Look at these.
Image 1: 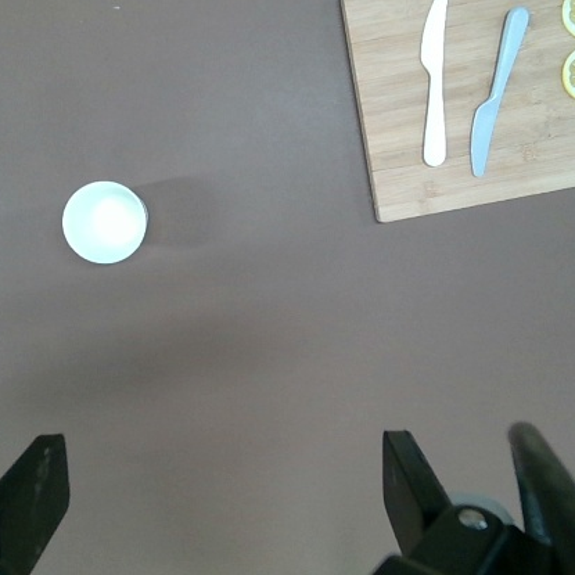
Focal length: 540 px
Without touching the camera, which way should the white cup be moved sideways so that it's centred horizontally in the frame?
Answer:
Right.
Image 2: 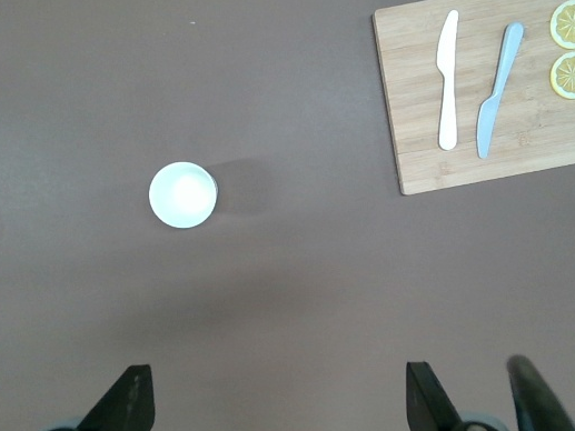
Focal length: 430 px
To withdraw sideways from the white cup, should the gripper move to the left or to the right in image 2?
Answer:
Right.
